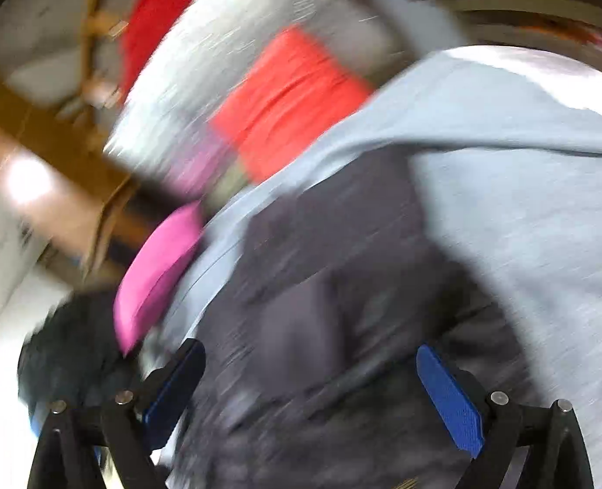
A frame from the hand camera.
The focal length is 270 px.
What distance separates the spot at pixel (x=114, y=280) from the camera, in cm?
around 104.0 cm
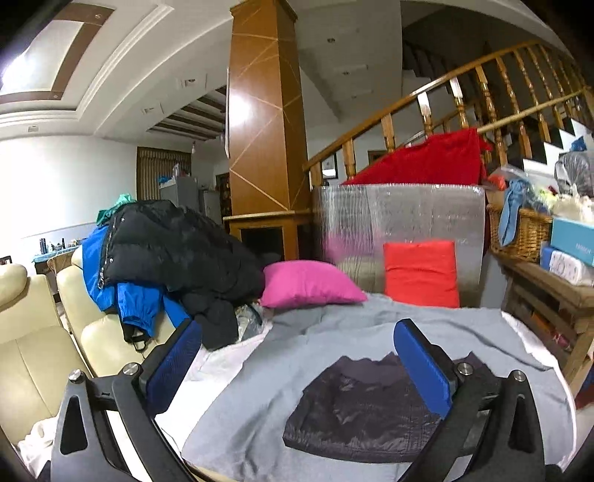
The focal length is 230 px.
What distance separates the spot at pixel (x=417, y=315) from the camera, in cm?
around 80.1 cm
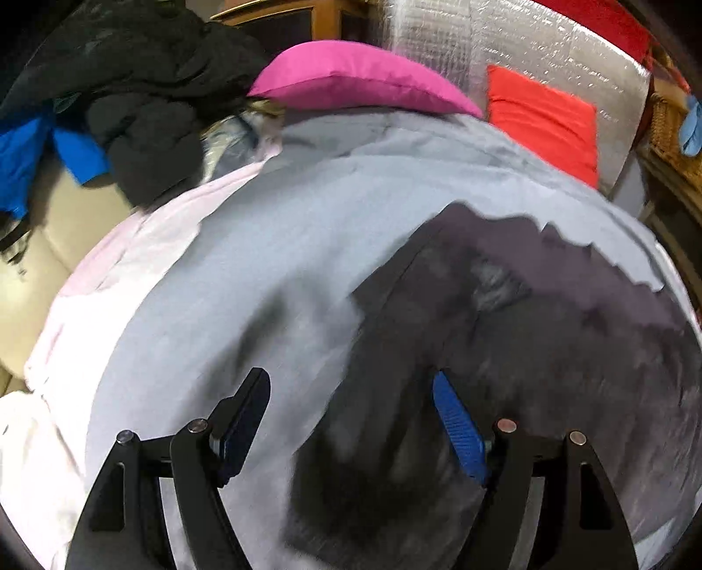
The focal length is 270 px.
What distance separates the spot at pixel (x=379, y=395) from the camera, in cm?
around 11.6 cm
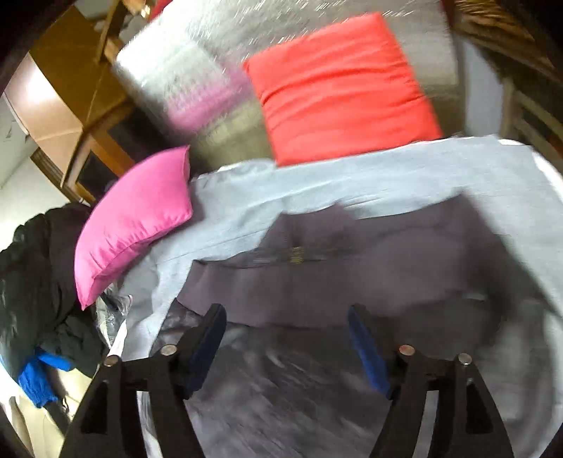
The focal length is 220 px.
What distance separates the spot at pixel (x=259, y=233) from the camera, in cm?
around 34.2 cm
